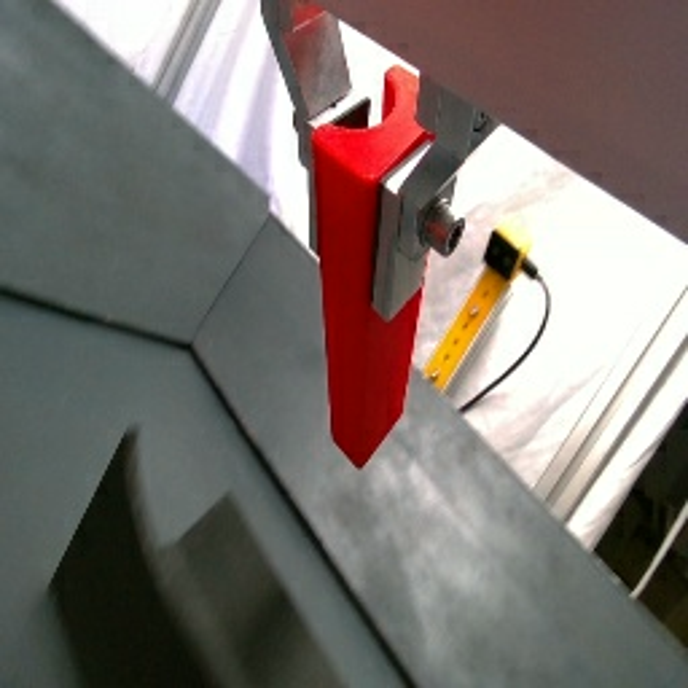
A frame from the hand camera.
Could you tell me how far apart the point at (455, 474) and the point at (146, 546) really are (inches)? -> 13.2 in
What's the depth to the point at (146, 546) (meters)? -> 0.178 m
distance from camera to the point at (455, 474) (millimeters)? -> 440 mm
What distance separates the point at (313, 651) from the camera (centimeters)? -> 24.2 cm
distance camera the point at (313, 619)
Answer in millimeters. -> 320 mm
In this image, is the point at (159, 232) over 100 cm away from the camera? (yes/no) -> no
